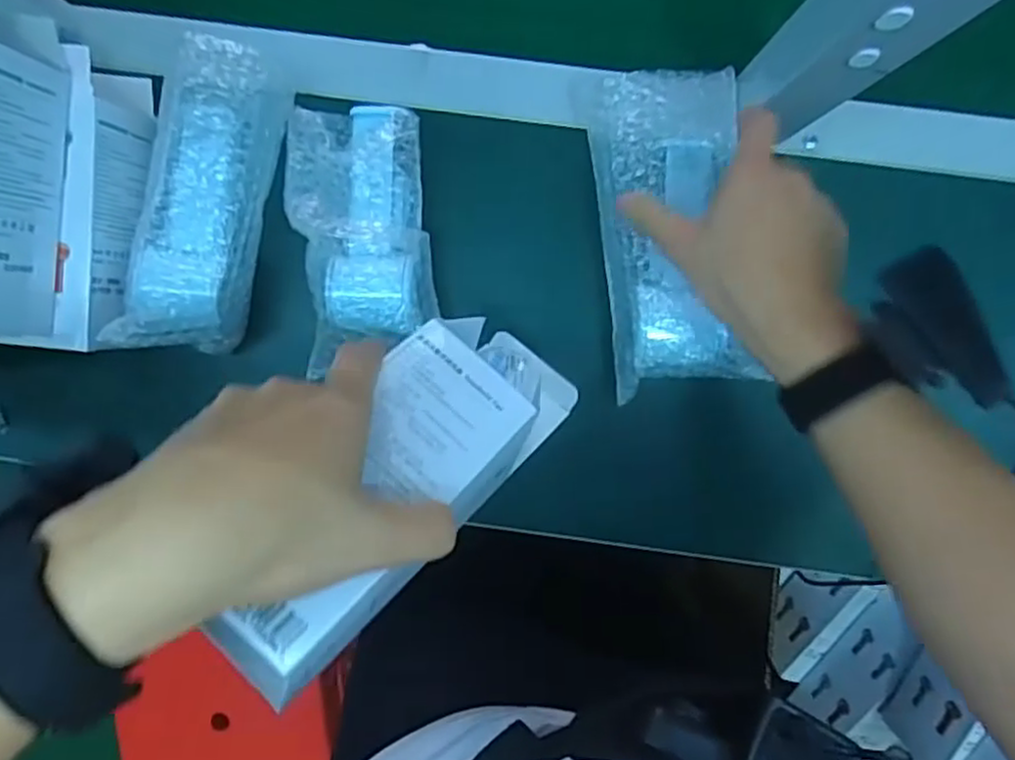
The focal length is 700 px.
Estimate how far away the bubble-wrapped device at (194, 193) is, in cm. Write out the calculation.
Opposite edges: (246, 45), (168, 345)
True span ~ 20.8 cm
Span in the image = sqrt((246 - 168)**2 + (345 - 45)**2) = 310 px
Depth = focal length * true span / span in the image = 700 * 20.8 / 310 = 47.0 cm
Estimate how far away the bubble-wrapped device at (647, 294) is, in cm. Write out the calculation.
Opposite edges: (656, 70), (692, 377)
True span ~ 20.1 cm
Span in the image = sqrt((692 - 656)**2 + (377 - 70)**2) = 309 px
Depth = focal length * true span / span in the image = 700 * 20.1 / 309 = 45.5 cm
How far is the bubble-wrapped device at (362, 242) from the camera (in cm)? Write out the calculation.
Opposite edges: (297, 107), (324, 374)
True span ~ 18.1 cm
Span in the image = sqrt((324 - 297)**2 + (374 - 107)**2) = 268 px
Depth = focal length * true span / span in the image = 700 * 18.1 / 268 = 47.3 cm
